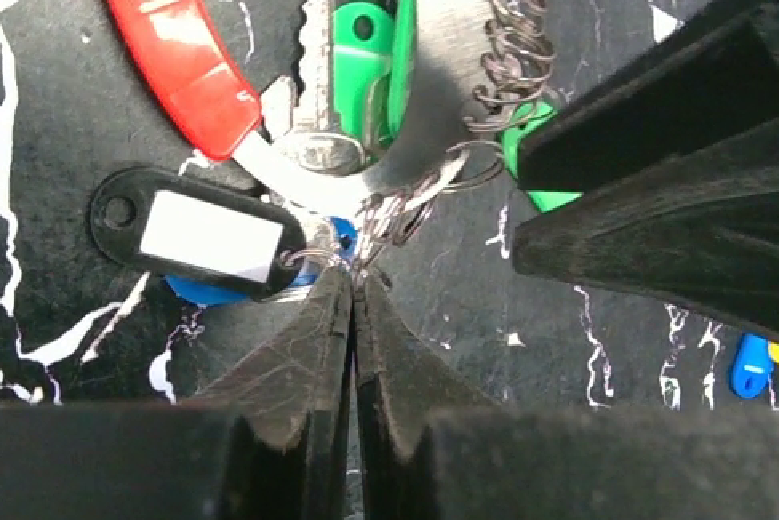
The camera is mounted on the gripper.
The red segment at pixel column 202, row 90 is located 5 cm from the end effector's fingertips.
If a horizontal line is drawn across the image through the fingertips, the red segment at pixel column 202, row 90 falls above it.
